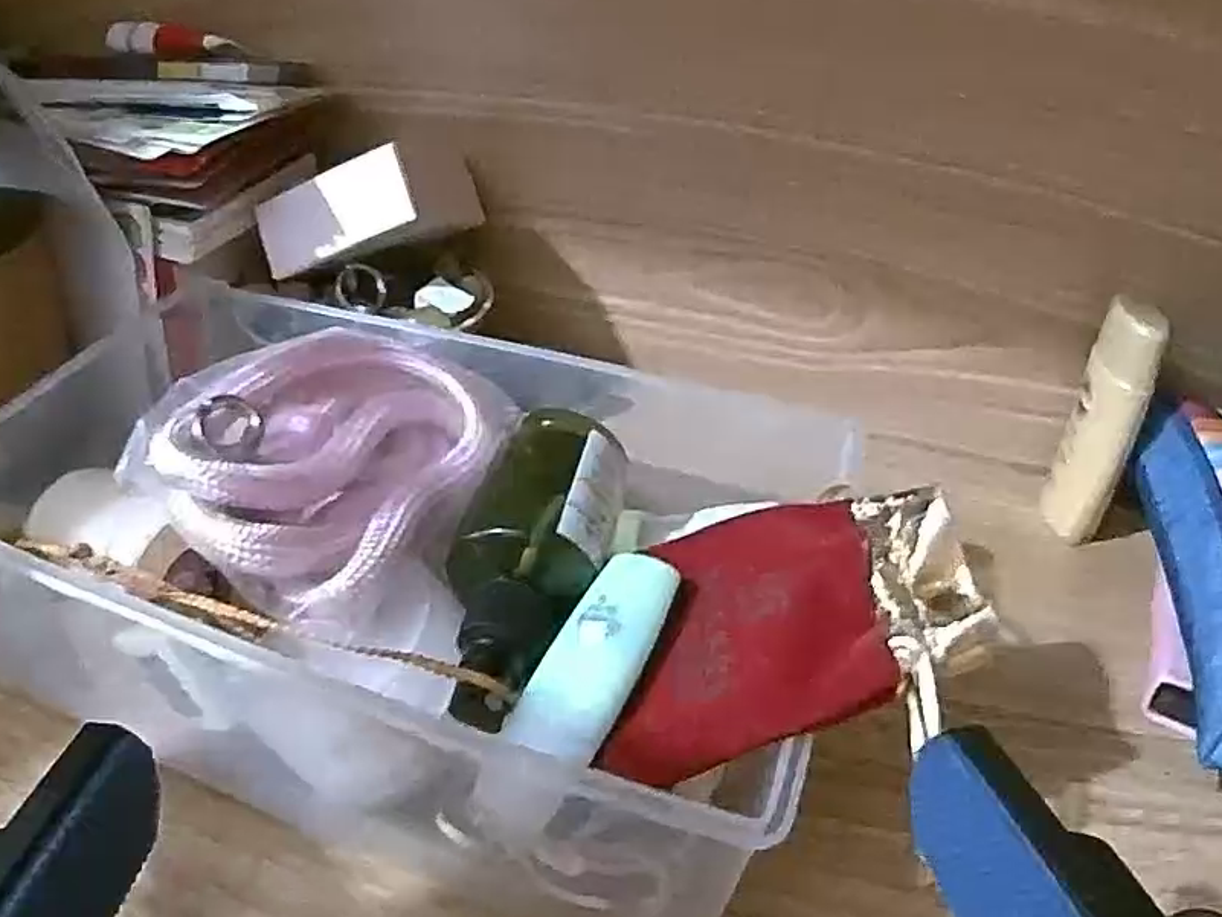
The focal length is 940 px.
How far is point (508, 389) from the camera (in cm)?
32.3
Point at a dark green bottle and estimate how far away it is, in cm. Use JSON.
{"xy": [531, 542], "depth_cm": 23.3}
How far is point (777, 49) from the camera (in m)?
0.338
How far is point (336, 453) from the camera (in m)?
0.253
